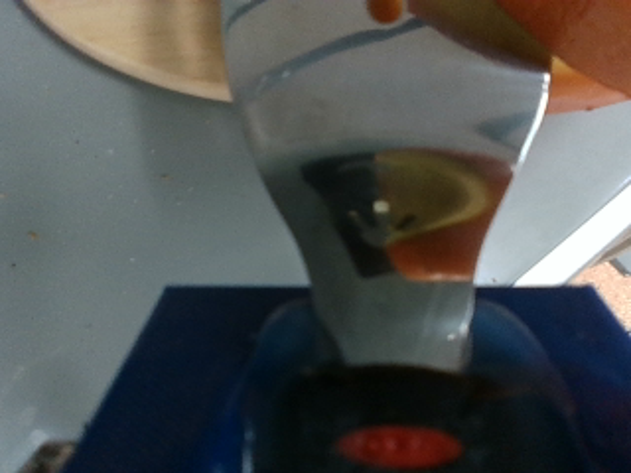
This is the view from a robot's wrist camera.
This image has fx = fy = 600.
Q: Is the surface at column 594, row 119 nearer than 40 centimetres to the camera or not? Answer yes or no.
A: yes
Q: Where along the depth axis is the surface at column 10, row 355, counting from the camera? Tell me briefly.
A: Around 15.0 centimetres.
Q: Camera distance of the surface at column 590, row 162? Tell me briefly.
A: It's roughly 16.6 centimetres from the lens.
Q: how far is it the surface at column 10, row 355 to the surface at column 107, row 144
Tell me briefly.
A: 5.8 centimetres
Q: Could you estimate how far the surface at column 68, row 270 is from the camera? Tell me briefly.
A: The camera is 15.3 centimetres from the surface at column 68, row 270.
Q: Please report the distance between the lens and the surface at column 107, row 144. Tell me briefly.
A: Its depth is about 15.7 centimetres.
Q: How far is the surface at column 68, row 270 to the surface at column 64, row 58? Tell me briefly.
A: About 5.6 centimetres apart.
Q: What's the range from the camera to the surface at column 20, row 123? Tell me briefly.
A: I'd say 15.6 centimetres.
